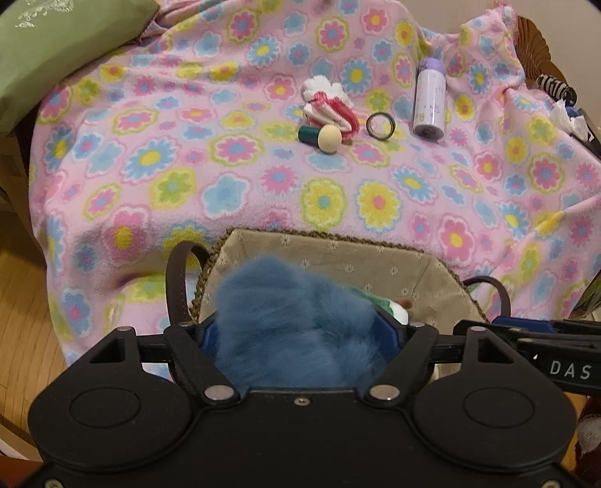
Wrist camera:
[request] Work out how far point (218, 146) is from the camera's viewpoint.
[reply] 312 mm
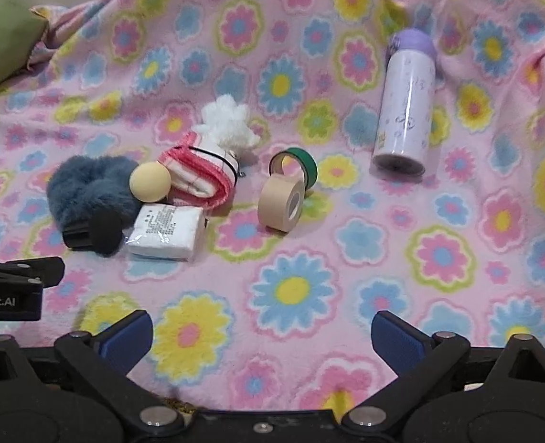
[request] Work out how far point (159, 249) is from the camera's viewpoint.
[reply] 280 mm
